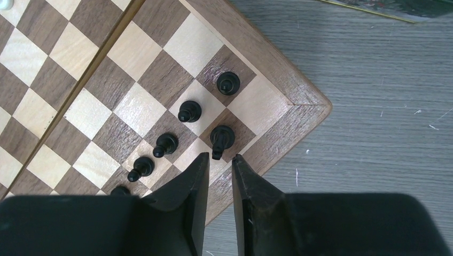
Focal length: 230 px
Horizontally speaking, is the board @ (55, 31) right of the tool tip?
Nope

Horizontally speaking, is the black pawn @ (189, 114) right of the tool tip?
Nope

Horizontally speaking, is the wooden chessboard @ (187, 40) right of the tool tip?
Nope

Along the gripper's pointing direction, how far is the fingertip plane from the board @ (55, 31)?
About 7.6 cm

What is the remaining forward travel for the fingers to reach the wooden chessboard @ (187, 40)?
About 6.5 cm

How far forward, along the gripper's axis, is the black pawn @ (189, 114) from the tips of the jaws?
About 2.2 cm

